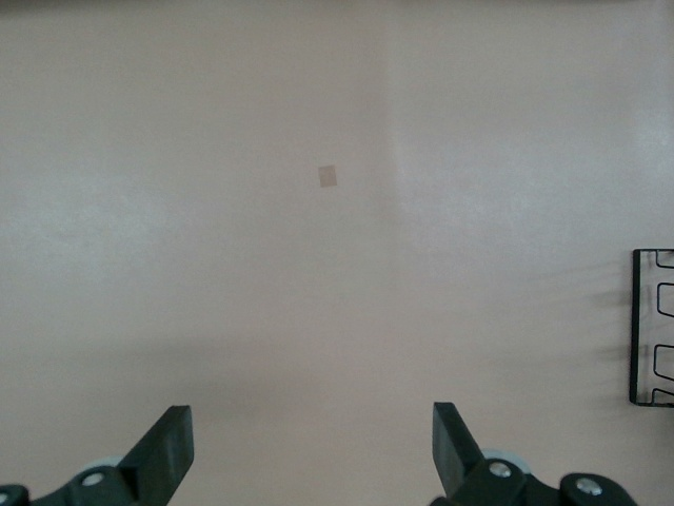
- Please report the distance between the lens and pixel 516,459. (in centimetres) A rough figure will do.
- 59 centimetres
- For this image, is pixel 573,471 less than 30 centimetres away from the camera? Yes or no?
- no
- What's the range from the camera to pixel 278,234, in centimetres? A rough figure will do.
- 59 centimetres
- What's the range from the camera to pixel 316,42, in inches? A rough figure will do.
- 23 inches
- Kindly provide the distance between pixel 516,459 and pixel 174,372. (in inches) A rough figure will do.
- 20 inches
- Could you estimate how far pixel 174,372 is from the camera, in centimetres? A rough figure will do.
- 59 centimetres
